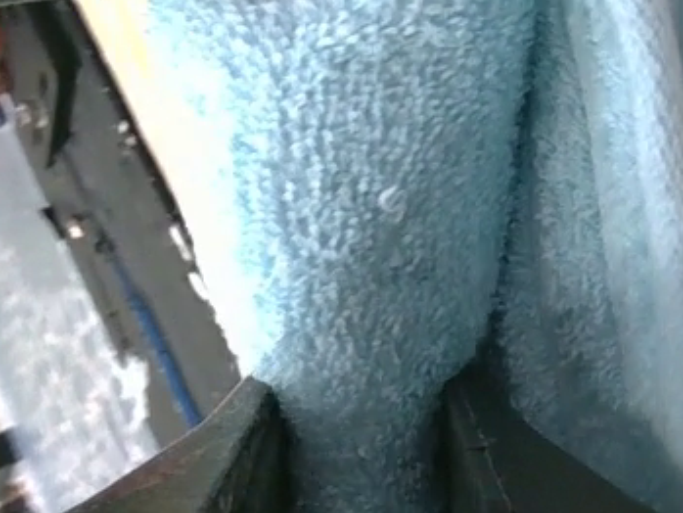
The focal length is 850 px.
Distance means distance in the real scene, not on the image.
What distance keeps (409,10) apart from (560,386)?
54mm

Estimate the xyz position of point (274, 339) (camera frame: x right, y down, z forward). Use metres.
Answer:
(-0.009, 0.011, 0.118)

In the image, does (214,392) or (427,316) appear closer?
(427,316)

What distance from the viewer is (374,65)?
0.331ft

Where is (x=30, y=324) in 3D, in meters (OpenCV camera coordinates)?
(-0.188, 0.041, 0.526)

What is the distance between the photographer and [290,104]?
105 mm

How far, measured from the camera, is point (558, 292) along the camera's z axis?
0.368 ft

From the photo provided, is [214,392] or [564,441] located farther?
[214,392]

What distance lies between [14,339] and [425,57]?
0.54 meters

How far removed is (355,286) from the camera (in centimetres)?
11.2

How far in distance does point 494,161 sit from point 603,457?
0.139 feet

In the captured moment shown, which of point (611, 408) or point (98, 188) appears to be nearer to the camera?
point (611, 408)

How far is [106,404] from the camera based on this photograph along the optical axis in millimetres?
422

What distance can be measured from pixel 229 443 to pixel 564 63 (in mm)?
61

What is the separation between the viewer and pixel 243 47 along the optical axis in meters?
0.10

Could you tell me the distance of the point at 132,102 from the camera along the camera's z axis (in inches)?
11.39

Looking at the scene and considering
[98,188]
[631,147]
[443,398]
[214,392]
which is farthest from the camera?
[98,188]

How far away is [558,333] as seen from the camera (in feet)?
0.37

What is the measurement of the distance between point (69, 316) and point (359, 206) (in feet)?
1.16

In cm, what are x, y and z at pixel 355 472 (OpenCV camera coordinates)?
(0.2, 3.1, 12.2)

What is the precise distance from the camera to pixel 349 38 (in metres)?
0.10

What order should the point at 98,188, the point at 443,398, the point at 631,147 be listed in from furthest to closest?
the point at 98,188
the point at 443,398
the point at 631,147

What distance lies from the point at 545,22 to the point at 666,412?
0.166 ft
